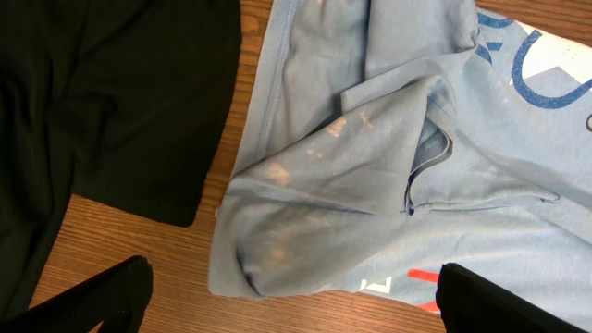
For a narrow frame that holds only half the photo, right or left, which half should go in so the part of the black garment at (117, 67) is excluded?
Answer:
Right
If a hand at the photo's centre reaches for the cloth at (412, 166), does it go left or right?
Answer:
Right
